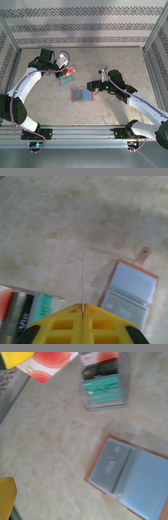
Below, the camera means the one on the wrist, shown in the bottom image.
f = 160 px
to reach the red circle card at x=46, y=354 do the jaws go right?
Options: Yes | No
No
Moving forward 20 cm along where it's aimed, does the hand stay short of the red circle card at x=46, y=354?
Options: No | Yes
No
